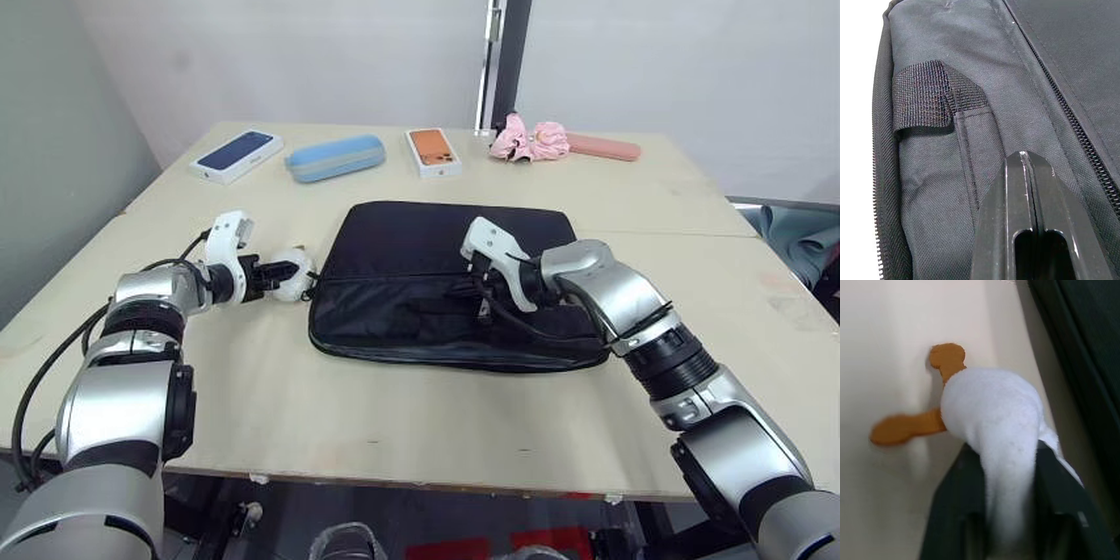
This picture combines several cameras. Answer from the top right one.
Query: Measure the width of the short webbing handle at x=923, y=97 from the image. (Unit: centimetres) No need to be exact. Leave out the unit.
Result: 5
